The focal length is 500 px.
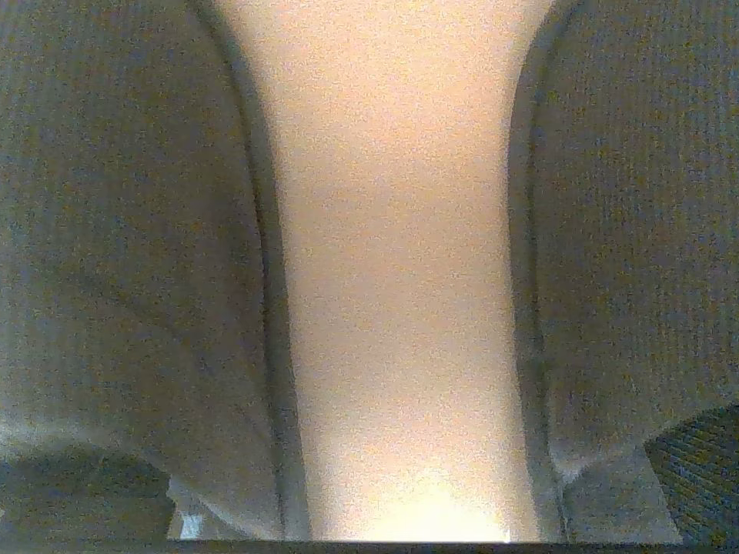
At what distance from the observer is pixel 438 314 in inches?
5.33

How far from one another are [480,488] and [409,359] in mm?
42

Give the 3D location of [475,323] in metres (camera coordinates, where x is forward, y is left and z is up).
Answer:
(0.136, -0.029, -0.013)

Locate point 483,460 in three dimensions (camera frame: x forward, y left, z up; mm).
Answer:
(139, -32, -52)

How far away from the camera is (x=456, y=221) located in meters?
0.131

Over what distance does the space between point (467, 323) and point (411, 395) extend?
1.00 inches

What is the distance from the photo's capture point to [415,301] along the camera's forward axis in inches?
5.31

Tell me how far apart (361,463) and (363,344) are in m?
0.034

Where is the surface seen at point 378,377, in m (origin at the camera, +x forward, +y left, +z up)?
(0.136, -0.002, -0.027)

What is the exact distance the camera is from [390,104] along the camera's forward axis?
12.7cm

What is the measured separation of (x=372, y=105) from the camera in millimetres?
127

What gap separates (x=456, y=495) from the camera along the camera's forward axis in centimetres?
14.0

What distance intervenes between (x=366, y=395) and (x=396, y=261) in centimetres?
3.8

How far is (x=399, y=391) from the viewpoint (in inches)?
5.39

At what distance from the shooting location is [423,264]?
0.133 metres

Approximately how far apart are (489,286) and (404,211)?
31 millimetres

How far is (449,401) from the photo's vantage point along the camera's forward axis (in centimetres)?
13.9

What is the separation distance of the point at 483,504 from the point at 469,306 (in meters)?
0.056
